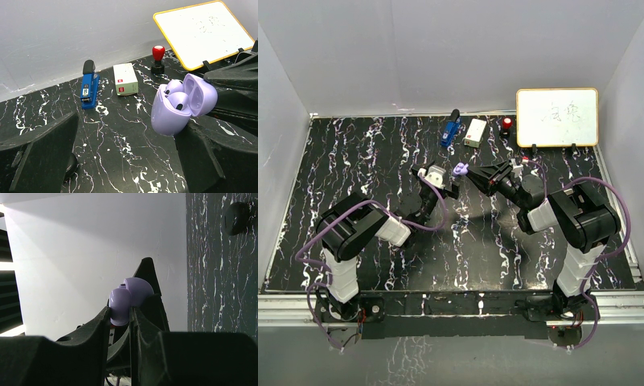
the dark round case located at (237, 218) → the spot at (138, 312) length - 9.0 in
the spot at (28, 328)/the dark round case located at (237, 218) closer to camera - the dark round case located at (237, 218)
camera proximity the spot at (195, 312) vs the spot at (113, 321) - the spot at (113, 321)
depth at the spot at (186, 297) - 29.7 in
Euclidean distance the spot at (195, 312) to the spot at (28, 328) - 36.7 in
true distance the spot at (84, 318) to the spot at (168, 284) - 18.9 in
